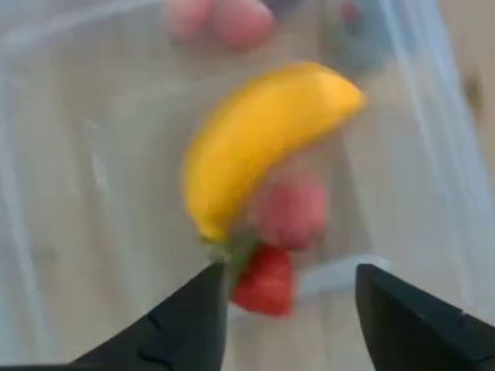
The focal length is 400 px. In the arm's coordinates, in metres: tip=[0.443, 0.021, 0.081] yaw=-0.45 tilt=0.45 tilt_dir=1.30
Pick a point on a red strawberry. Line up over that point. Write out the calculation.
Red strawberry: at (265, 284)
Going straight down, the gripper lands at: (301, 264)
Gap right in the image: about -0.016 m
Gap up in the image: about -0.006 m
Image right, in the arm's axes = (cos(yaw), sin(yaw)) = (cos(-0.45), sin(-0.45)) = (0.900, -0.435)
Image up, in the arm's axes = (-sin(yaw), cos(yaw)) = (0.435, 0.900)
Move = gap right * image right + gap up * image up = -0.016 * (0.900, -0.435) + (-0.006) * (0.435, 0.900) = (-0.017, 0.002) m
Goal = tip + move = (0.443, 0.021) + (-0.017, 0.002) = (0.426, 0.023) m
Distance to move = sqrt((-0.017)^2 + 0.002^2) = 0.017 m
Lined up to begin with (within 0.02 m)? 0.017 < 0.02, so yes
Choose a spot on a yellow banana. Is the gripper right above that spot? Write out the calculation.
Yellow banana: at (260, 140)
Going straight down, the gripper lands at: (301, 264)
Gap right in the image: about -0.017 m
Gap up in the image: about 0.053 m
Image right, in the arm's axes = (cos(yaw), sin(yaw)) = (cos(-0.45), sin(-0.45)) = (0.900, -0.435)
Image up, in the arm's axes = (-sin(yaw), cos(yaw)) = (0.435, 0.900)
Move = gap right * image right + gap up * image up = -0.017 * (0.900, -0.435) + 0.053 * (0.435, 0.900) = (0.008, 0.055) m
Goal = tip + move = (0.443, 0.021) + (0.008, 0.055) = (0.451, 0.076) m
Distance to move = sqrt(0.008^2 + 0.055^2) = 0.056 m
Lined up (within 0.02 m)? 0.056 >= 0.02, so no
